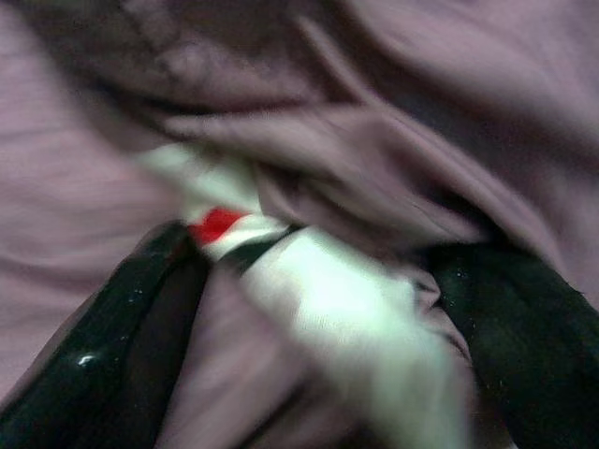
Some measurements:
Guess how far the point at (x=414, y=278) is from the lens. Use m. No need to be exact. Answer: about 0.09 metres
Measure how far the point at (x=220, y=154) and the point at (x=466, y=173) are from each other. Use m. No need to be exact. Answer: about 0.05 metres
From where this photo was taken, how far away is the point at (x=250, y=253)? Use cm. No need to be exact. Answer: about 8 centimetres
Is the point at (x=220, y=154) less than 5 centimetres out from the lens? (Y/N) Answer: N
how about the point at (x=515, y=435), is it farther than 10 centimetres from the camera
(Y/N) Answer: N
